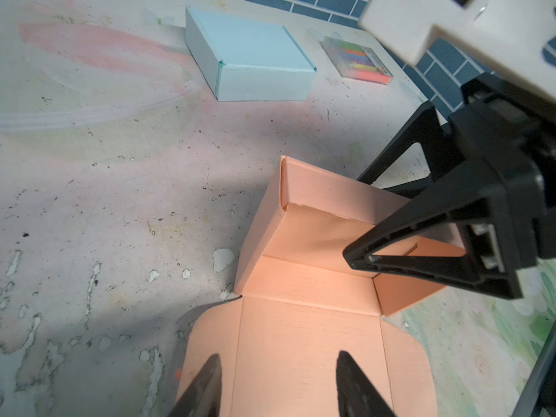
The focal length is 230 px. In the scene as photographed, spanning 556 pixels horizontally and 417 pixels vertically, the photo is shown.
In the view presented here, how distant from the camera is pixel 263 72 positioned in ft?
1.025

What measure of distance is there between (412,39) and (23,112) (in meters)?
0.295

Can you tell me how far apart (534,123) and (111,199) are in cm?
26.0

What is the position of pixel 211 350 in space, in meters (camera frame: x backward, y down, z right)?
(-0.159, 0.095, -0.047)

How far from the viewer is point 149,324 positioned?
0.522 feet

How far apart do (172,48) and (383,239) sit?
0.355m

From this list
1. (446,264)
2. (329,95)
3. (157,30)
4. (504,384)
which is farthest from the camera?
(329,95)

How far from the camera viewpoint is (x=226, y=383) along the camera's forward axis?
15.2 cm

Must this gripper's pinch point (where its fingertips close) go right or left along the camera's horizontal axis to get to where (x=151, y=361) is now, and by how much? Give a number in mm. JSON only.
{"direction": "left", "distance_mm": 83}

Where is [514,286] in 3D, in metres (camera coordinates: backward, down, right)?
(-0.101, 0.032, 0.104)

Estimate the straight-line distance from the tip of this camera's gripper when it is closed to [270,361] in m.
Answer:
0.094

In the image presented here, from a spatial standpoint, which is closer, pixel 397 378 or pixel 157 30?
pixel 397 378

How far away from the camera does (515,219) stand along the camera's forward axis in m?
0.086

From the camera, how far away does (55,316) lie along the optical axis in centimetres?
14.4

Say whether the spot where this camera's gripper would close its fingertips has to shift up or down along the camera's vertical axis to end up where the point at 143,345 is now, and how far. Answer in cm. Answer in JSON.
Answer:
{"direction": "down", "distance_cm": 2.8}

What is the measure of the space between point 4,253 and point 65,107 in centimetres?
13.7

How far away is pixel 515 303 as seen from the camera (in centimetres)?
32.4

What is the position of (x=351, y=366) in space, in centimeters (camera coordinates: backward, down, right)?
(-7.8, 5.2, 2.6)

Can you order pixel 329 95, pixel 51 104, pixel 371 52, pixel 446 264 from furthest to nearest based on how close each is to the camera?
pixel 371 52, pixel 329 95, pixel 51 104, pixel 446 264

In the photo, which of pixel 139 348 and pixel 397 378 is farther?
pixel 397 378

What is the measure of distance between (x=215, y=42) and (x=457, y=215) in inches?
12.27

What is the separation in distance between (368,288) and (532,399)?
233mm

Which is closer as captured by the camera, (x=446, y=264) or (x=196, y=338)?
(x=446, y=264)

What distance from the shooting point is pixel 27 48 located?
0.806 ft

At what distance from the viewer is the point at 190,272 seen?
0.614ft

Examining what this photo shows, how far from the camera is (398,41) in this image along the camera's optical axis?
0.328 feet

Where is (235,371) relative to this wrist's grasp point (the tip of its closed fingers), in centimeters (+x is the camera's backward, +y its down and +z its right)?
(-6.8, 5.0, -2.9)
